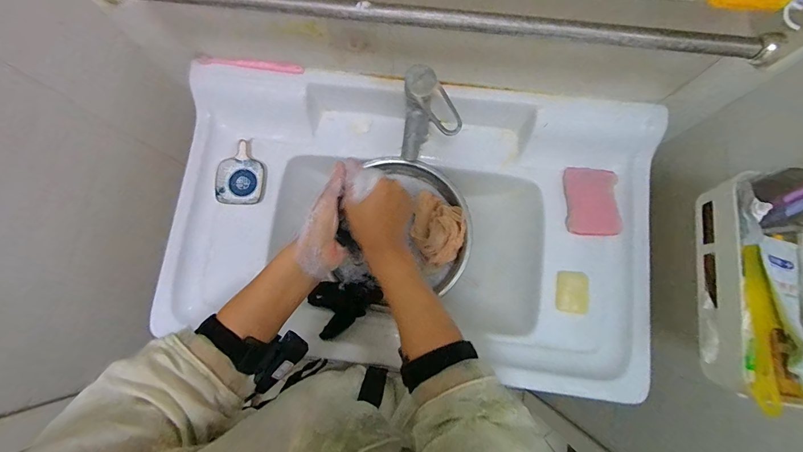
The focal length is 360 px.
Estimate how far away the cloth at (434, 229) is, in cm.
65.0
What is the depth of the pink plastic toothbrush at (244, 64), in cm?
62.2
